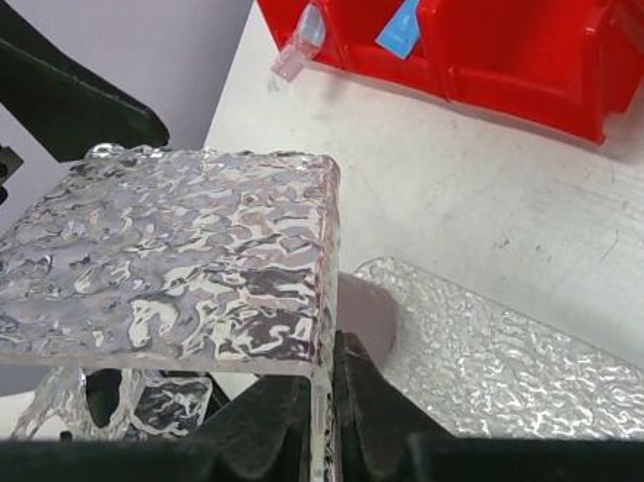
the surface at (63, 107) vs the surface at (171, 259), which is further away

the surface at (63, 107)

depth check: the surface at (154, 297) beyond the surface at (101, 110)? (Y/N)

N

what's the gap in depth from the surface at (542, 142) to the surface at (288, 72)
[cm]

14.6cm

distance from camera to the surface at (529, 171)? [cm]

37.4cm

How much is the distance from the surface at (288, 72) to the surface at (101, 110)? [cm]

34.3cm

